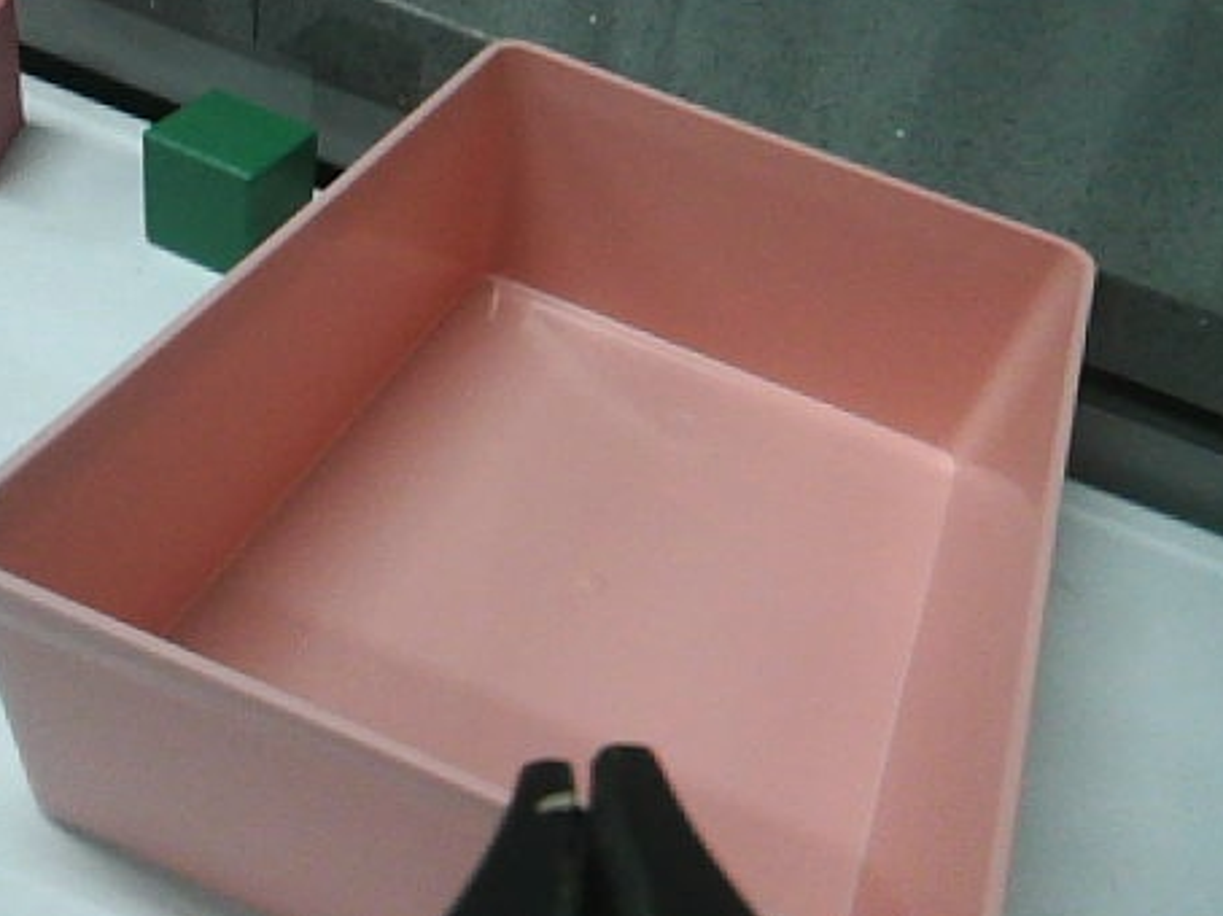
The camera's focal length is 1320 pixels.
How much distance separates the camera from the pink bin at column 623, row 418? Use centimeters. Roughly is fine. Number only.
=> 52
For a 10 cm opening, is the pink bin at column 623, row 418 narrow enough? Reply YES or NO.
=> NO
